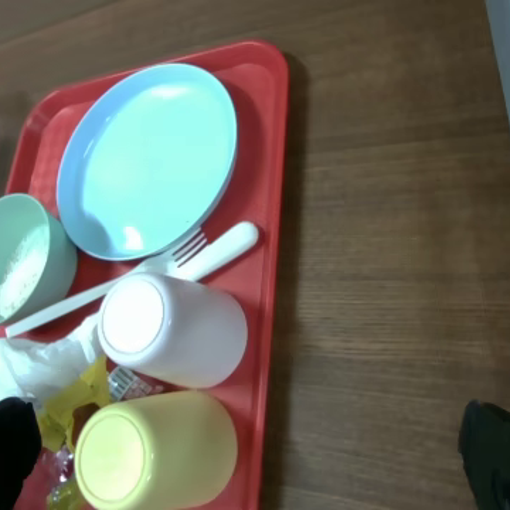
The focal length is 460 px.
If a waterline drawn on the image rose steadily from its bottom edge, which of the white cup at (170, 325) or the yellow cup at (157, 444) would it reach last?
the white cup

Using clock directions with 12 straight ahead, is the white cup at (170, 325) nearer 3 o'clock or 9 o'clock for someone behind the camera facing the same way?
9 o'clock

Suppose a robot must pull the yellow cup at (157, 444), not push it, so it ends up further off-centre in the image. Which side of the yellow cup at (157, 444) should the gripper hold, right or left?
left

